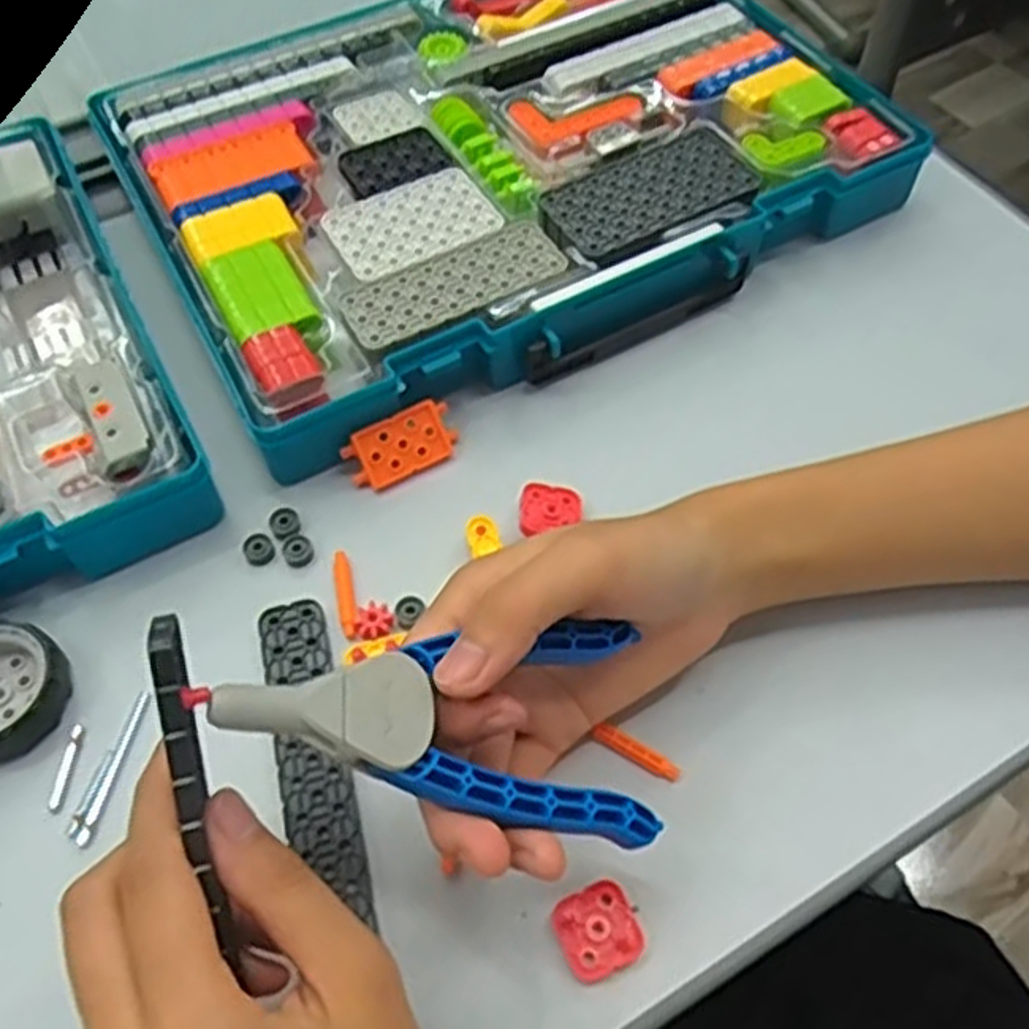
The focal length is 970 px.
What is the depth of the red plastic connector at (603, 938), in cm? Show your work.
Edges: (577, 891), (619, 973)
Actual size ≈ 3.0 cm
Size in pixels = √((619 - 577)² + (973 - 891)²) = 92 px
Distance = focal length × actual size / size in pixels = 970 × 3.0 / 92 = 31.6 cm
